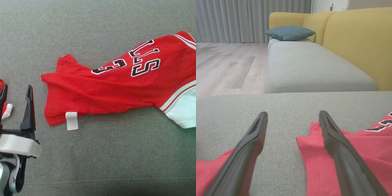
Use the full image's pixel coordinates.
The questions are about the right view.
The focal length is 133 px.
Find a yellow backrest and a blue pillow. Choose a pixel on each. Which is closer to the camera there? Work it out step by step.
Yellow backrest: at (390, 46), depth ≈ 62.6 cm
Blue pillow: at (290, 32), depth ≈ 155.0 cm
Compare the depths: 62.6 < 155.0
Closer to the camera: yellow backrest
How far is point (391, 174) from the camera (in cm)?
16.9
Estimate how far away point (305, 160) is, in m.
0.213
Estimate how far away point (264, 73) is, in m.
1.586
